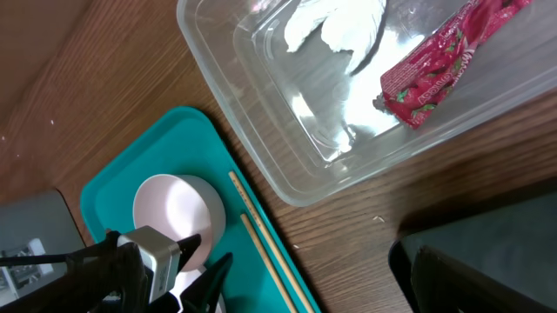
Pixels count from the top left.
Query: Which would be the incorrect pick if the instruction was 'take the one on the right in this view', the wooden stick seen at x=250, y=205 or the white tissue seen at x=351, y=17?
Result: The wooden stick
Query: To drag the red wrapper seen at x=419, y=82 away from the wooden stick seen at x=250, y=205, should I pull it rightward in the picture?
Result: Yes
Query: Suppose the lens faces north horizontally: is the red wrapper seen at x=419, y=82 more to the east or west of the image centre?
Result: East
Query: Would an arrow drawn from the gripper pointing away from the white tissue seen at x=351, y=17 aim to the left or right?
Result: Left
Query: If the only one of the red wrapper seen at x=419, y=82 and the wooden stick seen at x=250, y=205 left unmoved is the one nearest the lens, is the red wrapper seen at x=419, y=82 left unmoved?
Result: Yes
